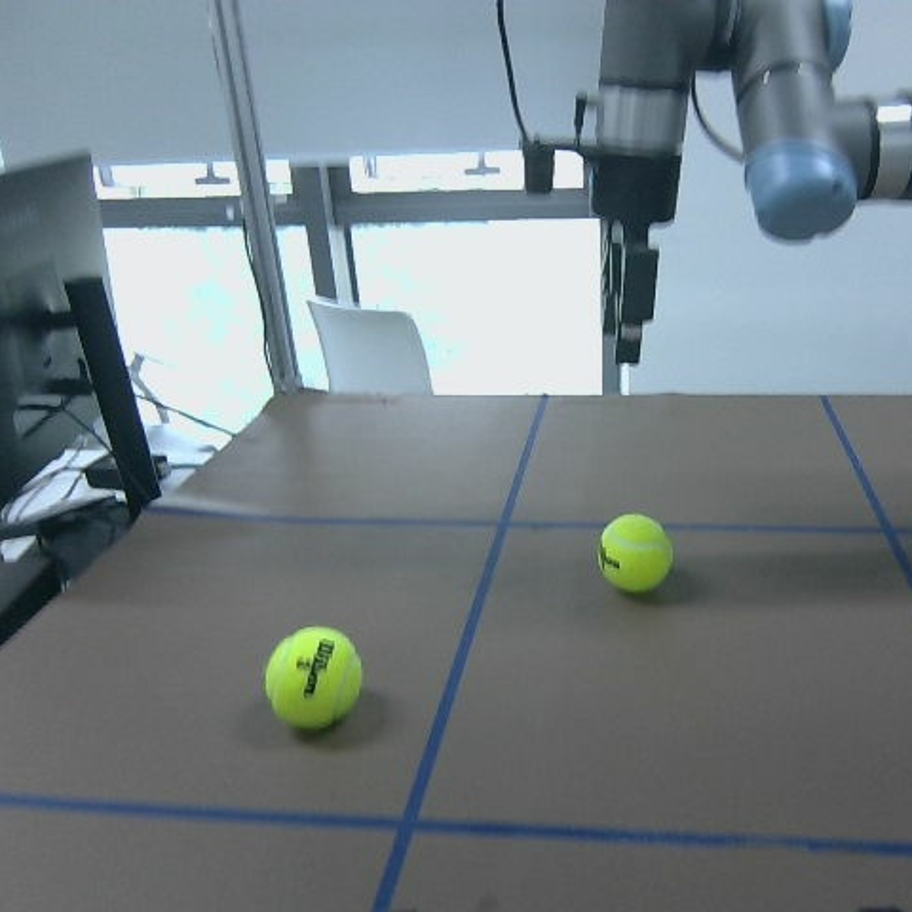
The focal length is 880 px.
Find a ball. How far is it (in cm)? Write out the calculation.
Location: (314, 669)
Endpoints: (313, 627), (313, 728)
Apparent span = 728 − 627 = 101 px
Physical span ≈ 7.1 cm
Distance from the camera = focal length × physical span / apparent span = 880 × 7.1 / 101 = 61.9 cm
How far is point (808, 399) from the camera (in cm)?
123.8
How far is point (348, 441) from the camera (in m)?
1.138
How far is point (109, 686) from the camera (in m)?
0.697
